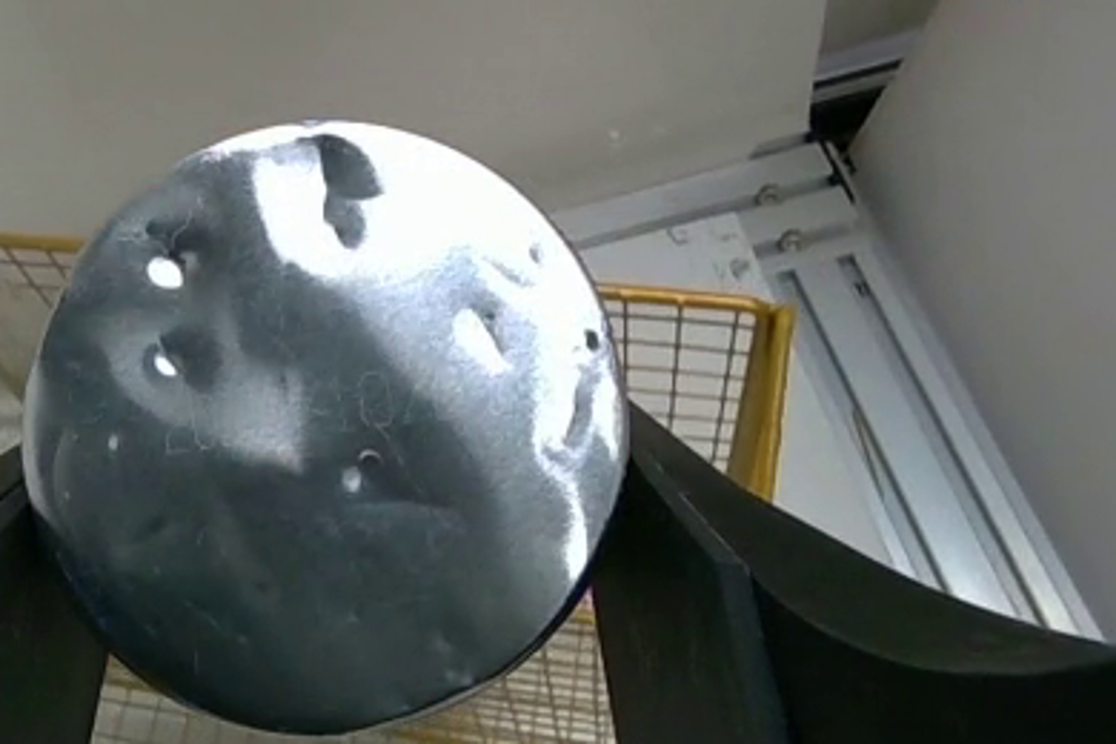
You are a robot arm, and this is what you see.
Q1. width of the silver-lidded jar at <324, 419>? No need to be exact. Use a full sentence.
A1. The width of the silver-lidded jar at <324, 419> is 2 in.

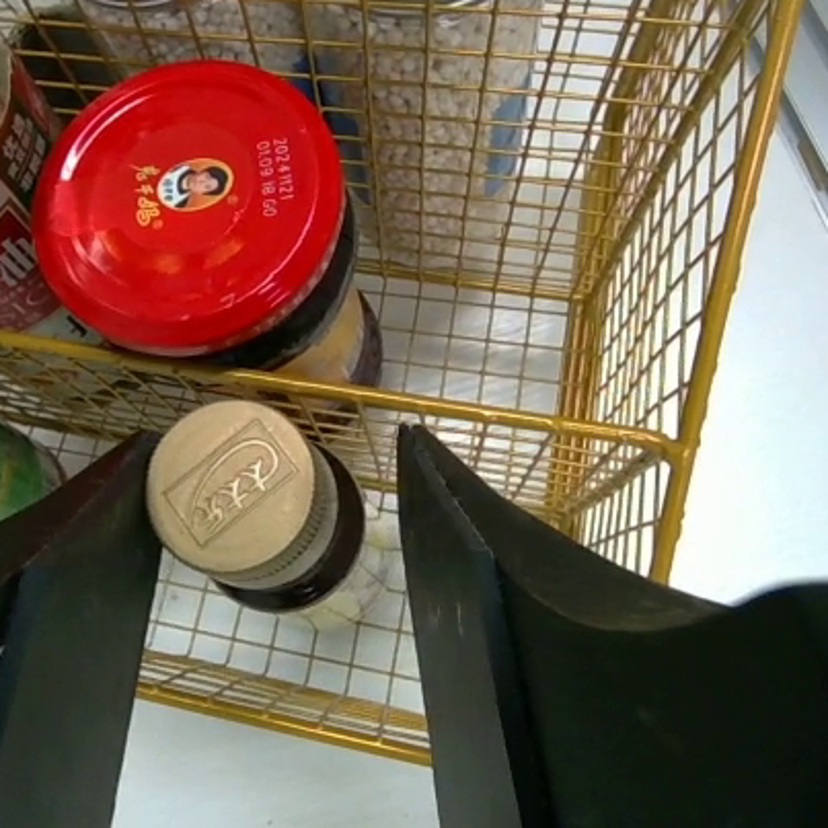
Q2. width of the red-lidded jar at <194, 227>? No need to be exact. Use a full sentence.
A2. The width of the red-lidded jar at <194, 227> is 3 in.

